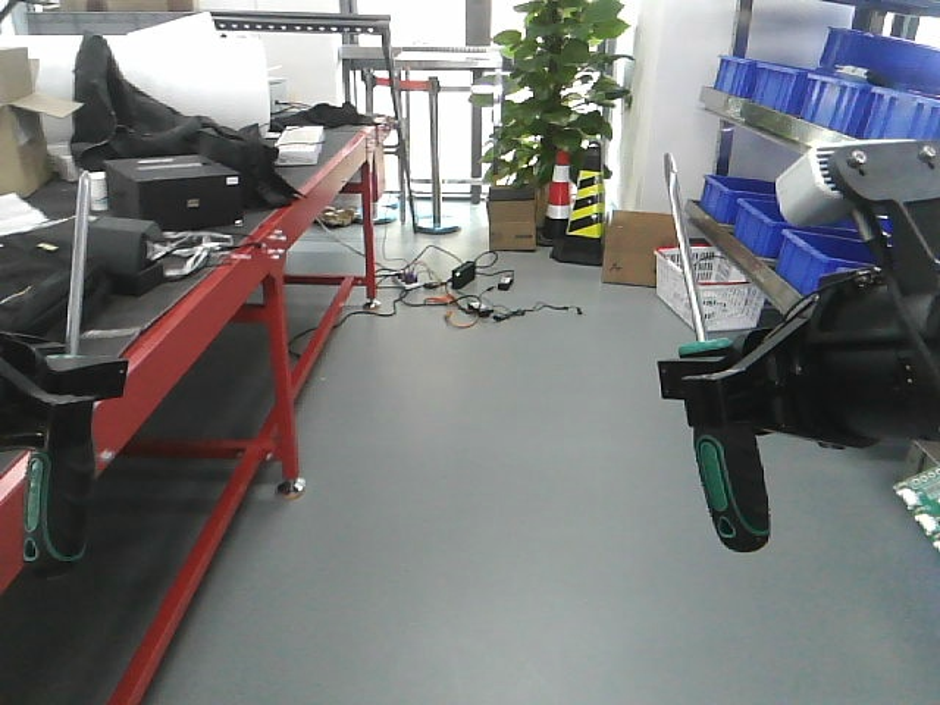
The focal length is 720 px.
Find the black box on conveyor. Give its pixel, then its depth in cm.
(179, 191), 164.8 cm
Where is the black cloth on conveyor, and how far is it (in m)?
(116, 110), 2.194 m
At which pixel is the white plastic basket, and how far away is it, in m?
(729, 298), 3.114 m
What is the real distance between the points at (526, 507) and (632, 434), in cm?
48.0
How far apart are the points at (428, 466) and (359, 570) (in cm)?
46.0
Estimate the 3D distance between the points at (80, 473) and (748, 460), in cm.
33.4
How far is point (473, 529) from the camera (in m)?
1.898
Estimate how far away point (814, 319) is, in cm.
29.4
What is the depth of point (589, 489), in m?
2.069
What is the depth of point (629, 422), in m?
2.388
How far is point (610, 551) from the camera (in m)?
1.850
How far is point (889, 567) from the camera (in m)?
1.765
